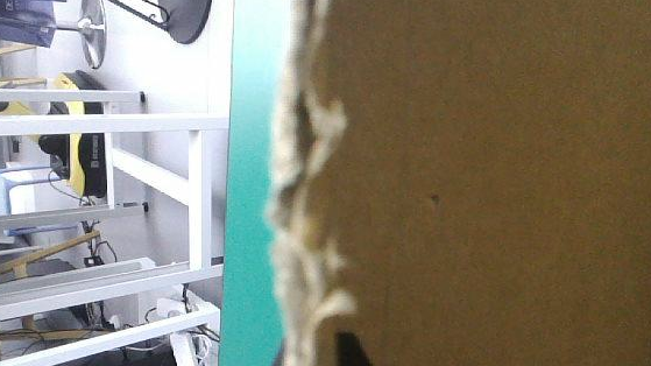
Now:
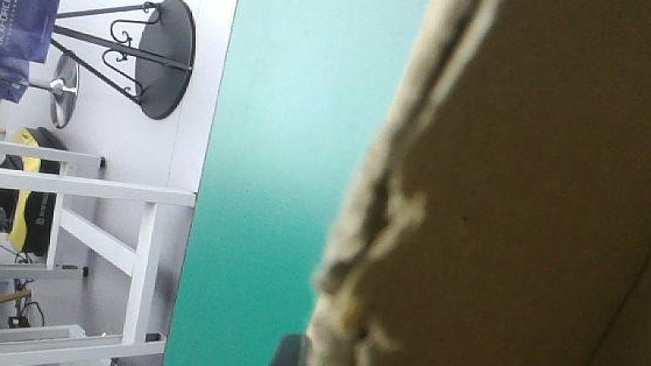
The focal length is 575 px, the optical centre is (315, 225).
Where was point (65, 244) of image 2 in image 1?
[122, 182]
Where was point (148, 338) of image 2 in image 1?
[213, 262]
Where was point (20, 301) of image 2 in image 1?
[91, 242]
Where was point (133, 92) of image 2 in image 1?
[159, 19]
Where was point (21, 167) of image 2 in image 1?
[66, 112]
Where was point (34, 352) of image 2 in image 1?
[111, 286]
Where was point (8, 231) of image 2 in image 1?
[67, 177]
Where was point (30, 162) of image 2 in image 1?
[74, 106]
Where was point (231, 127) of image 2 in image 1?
[252, 25]
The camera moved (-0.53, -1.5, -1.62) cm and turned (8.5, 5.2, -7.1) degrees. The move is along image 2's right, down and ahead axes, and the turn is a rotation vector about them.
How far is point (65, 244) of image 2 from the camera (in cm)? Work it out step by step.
Match in image 1: (122, 182)
Lens distortion: small
Corrected for the turn = (122, 182) rotated by (-8.5, -5.2, 7.1) degrees = (64, 240)
Disparity in y = 240 - 244 = -4 px, too small to triangulate
Depth ≈ 284.0 cm
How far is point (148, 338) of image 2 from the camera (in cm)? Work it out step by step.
Match in image 1: (213, 262)
Lens distortion: small
Corrected for the turn = (213, 262) rotated by (-8.5, -5.2, 7.1) degrees = (146, 334)
Disparity in y = 334 - 338 = -4 px, too small to triangulate
Depth ≈ 213.7 cm
